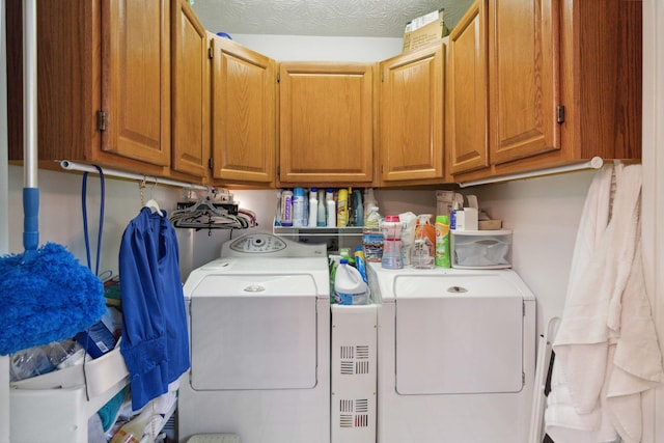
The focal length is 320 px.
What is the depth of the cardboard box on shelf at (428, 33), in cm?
198.9
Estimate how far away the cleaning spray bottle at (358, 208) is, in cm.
221.3
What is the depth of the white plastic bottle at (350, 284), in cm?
168.8
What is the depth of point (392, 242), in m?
1.812
